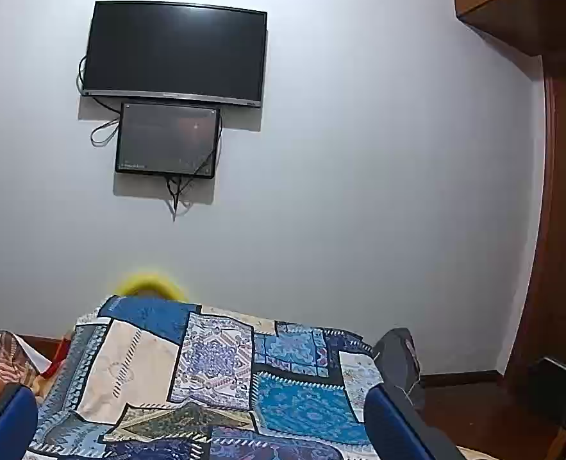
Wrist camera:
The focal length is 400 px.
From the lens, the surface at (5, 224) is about 1.379 m away.
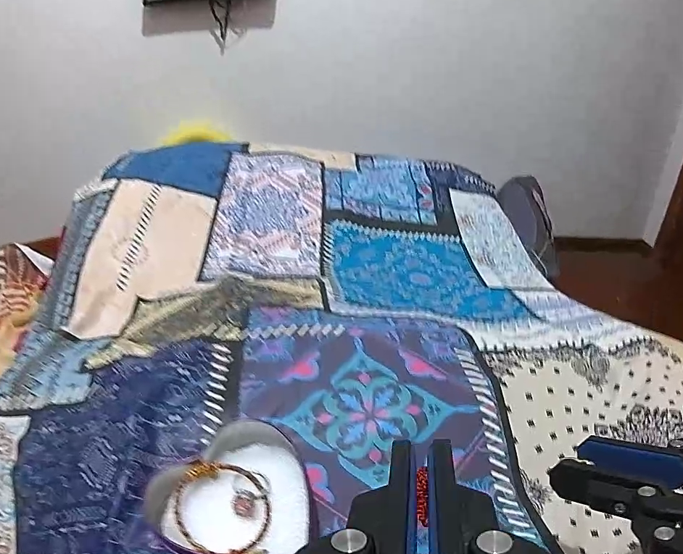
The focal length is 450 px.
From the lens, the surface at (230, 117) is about 1.348 m away.
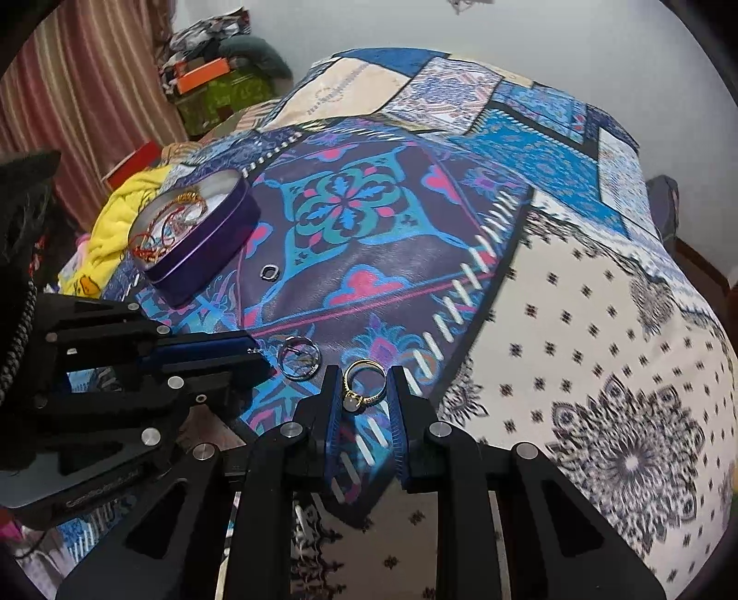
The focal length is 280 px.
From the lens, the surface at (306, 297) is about 0.146 m away.
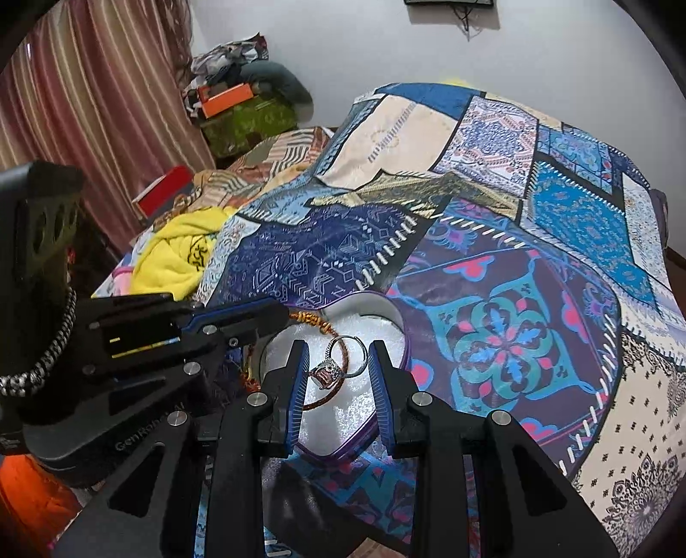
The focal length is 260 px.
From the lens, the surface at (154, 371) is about 0.077 m away.
